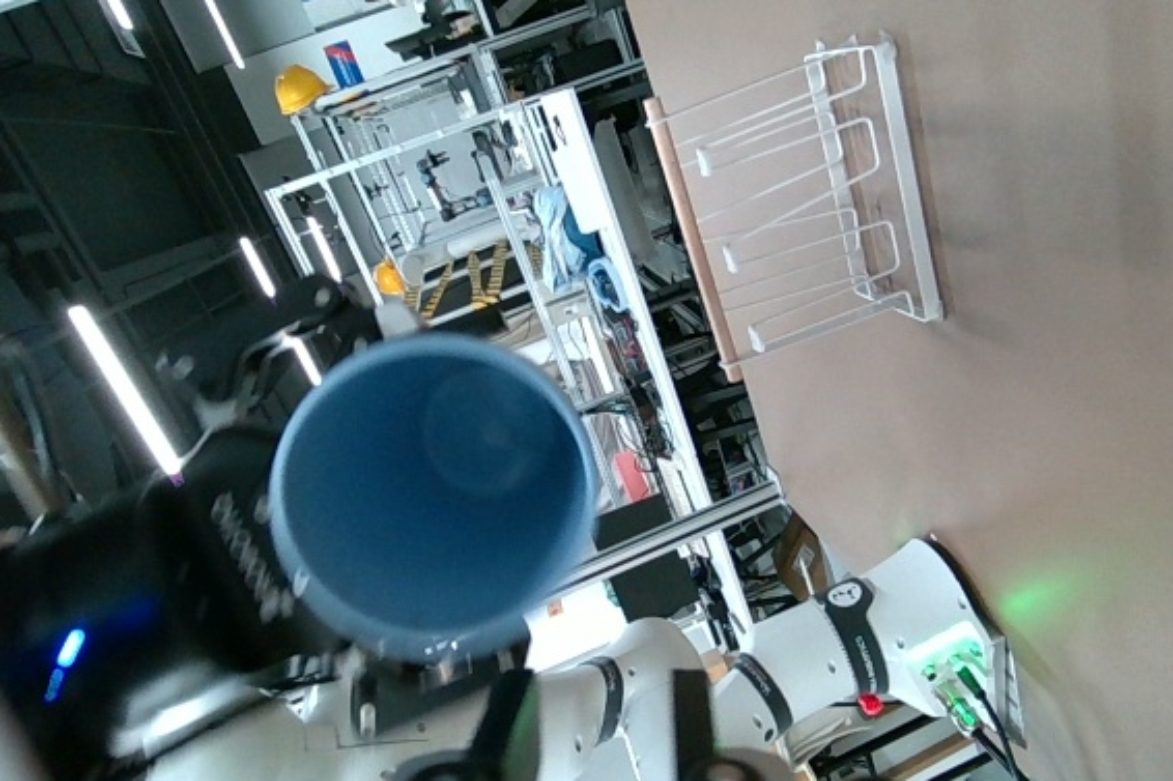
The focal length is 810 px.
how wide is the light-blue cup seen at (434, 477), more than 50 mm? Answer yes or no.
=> Yes.
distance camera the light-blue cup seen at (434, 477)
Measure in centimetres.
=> I'd estimate 22.6 cm.
